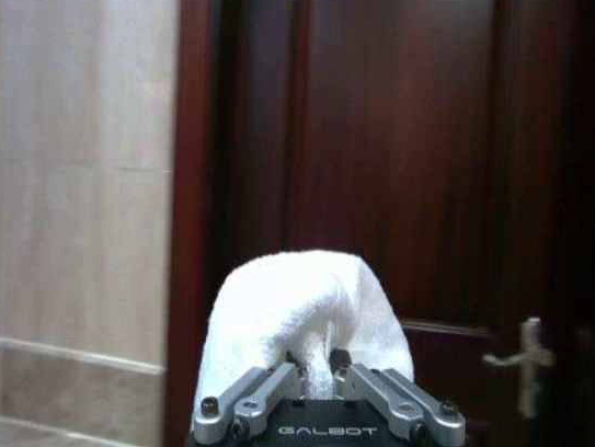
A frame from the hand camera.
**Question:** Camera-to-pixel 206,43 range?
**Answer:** I'd say 69.8 cm.

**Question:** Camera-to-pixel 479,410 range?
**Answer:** I'd say 70.0 cm.

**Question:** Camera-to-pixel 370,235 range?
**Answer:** I'd say 74.6 cm.

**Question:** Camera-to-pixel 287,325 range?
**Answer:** I'd say 18.5 cm.

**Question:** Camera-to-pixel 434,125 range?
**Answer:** I'd say 72.4 cm.

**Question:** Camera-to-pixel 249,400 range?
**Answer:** I'd say 13.5 cm.

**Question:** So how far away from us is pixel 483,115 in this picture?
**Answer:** 70.6 cm.

